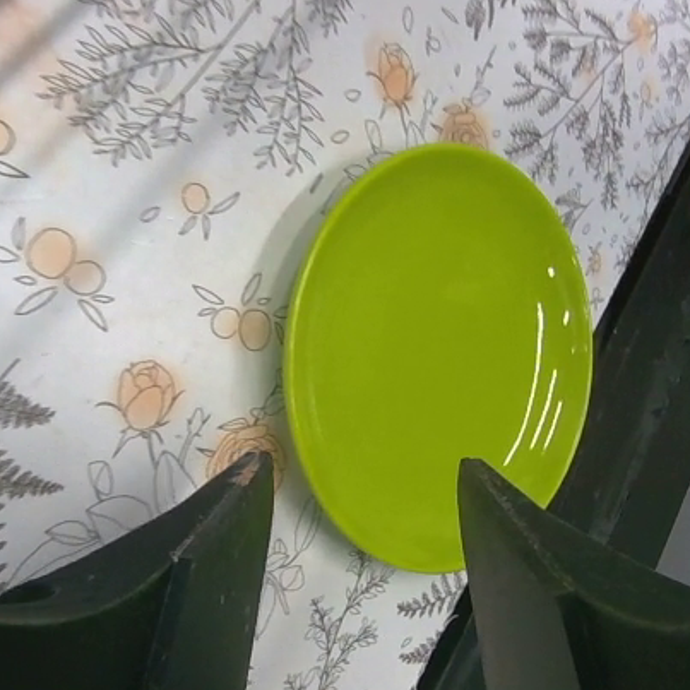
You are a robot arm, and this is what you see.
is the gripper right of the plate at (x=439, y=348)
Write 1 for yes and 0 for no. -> 0
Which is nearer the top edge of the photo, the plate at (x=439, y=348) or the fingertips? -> The plate at (x=439, y=348).
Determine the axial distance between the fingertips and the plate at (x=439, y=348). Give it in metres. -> 0.088 m.
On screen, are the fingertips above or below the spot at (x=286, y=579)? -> Above.
